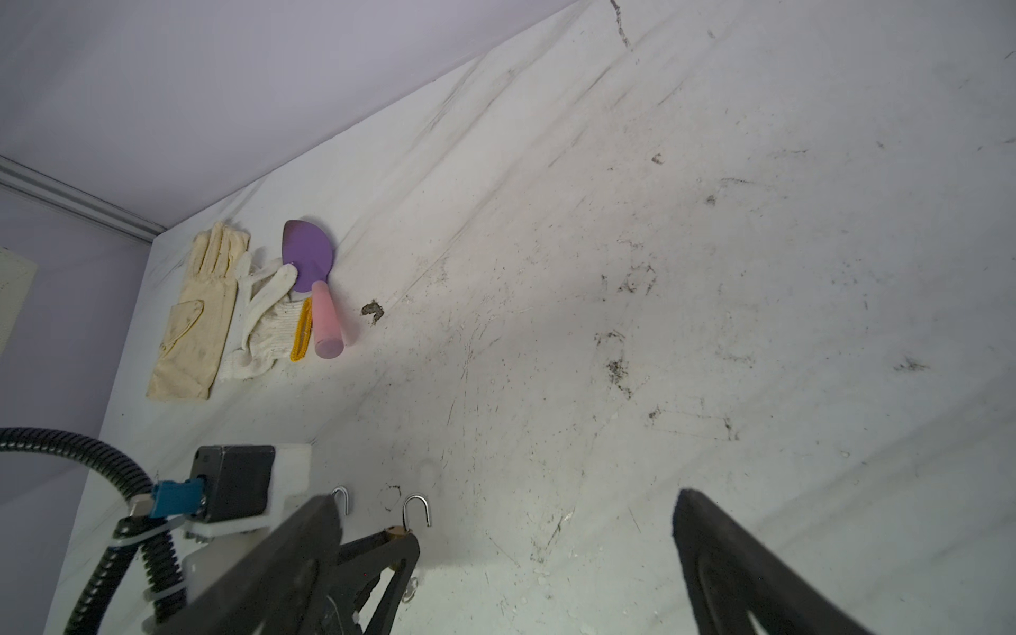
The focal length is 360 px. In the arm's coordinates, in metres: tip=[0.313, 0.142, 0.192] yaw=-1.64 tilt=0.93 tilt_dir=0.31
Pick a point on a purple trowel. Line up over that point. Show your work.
Purple trowel: at (308, 250)
Going straight down, the gripper lands at: (612, 477)
Offset right in the picture: about -0.331 m
Offset up in the picture: about 0.236 m
Picture right, in the arm's axes = (cos(yaw), sin(yaw)) = (cos(-1.64), sin(-1.64)) = (-0.069, -0.998)
Picture up, in the arm's axes = (-sin(yaw), cos(yaw)) = (0.998, -0.069)
Move = offset right * picture right + offset up * picture up = -0.331 * (-0.069, -0.998) + 0.236 * (0.998, -0.069) = (0.258, 0.314) m
Target = tip + move = (0.313, 0.142) + (0.258, 0.314) = (0.571, 0.456) m
Length of the move = sqrt(0.258^2 + 0.314^2) = 0.406 m
Lined up to begin with (within 0.02 m)? 0.406 >= 0.02, so no
